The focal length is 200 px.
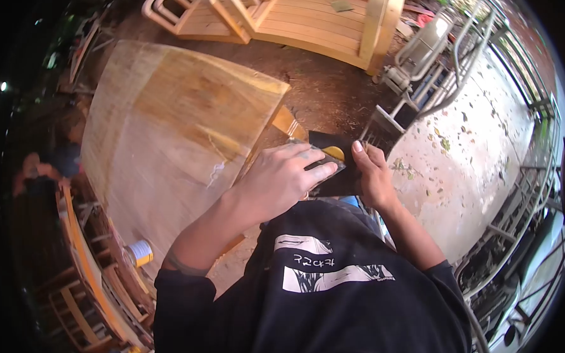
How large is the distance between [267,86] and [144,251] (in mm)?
761

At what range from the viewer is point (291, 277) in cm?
23.5

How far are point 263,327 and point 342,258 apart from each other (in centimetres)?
17.2

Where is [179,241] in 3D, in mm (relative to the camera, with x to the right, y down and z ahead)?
(-153, 97, 249)

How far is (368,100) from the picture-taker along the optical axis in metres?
1.11

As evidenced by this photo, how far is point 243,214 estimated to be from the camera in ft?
0.73

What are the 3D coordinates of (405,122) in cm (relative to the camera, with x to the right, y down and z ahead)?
(89.4, -39.7, 117.7)

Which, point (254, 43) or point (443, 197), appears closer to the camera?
point (443, 197)

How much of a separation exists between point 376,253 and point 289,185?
0.22 meters

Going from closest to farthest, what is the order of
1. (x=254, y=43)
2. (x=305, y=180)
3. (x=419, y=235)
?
(x=305, y=180) → (x=419, y=235) → (x=254, y=43)

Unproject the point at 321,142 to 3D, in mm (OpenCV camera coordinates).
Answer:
(64, -55, 313)

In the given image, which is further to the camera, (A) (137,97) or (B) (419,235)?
(A) (137,97)

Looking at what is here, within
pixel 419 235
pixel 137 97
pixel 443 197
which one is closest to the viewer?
pixel 419 235

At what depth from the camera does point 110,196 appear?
722mm

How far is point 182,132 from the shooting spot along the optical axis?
1.921ft

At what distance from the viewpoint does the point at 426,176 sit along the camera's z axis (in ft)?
2.60

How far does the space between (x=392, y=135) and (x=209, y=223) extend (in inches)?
42.45

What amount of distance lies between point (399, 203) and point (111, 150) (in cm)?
116.6

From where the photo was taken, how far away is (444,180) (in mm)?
761

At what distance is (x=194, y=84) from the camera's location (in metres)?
0.57

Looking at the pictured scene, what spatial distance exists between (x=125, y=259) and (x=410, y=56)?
1495mm

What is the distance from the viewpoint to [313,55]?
3.770ft
